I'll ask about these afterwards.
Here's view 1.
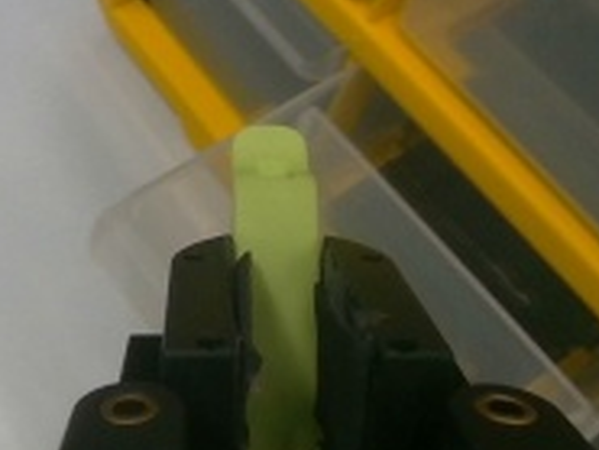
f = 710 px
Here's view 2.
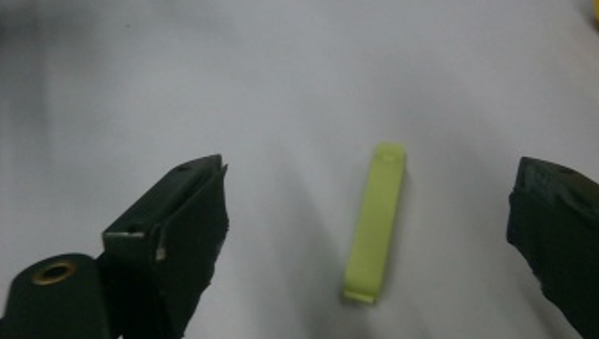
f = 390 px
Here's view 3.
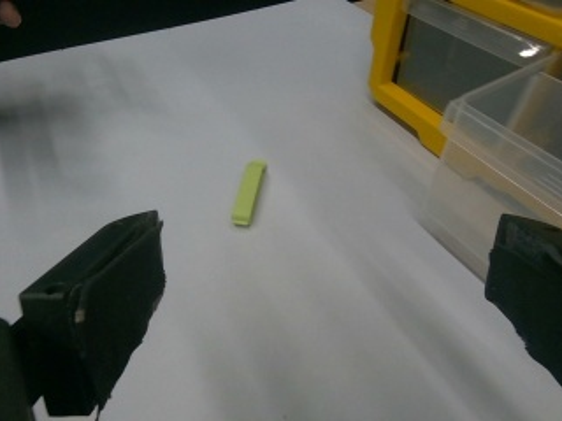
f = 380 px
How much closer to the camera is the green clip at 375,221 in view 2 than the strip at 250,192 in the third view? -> 126 mm
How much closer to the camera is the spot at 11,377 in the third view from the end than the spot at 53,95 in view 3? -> 119 mm
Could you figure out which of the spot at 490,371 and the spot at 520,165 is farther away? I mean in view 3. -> the spot at 490,371
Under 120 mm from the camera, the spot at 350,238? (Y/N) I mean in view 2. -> N
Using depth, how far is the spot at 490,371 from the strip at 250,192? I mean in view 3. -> about 180 mm
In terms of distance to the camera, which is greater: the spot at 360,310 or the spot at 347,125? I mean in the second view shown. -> the spot at 347,125
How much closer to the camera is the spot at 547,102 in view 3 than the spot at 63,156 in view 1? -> 89 mm
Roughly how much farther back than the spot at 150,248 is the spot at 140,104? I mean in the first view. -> about 148 mm
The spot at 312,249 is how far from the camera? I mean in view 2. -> about 153 mm
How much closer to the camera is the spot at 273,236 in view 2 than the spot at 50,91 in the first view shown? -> 159 mm
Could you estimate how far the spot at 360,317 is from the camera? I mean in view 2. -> about 139 mm
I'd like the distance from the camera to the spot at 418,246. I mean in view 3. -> about 253 mm
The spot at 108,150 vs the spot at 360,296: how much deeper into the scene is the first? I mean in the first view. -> about 226 mm
